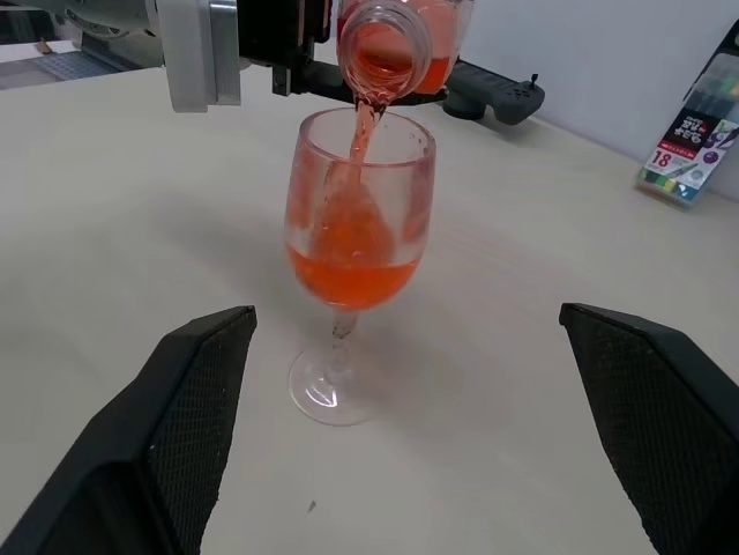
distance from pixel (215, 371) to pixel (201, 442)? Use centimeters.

~1.2 cm

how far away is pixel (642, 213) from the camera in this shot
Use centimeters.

~53.0 cm

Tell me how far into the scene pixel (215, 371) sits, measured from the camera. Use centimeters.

~7.9 cm

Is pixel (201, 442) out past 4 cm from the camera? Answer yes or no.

Yes

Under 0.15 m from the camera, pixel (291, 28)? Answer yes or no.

No

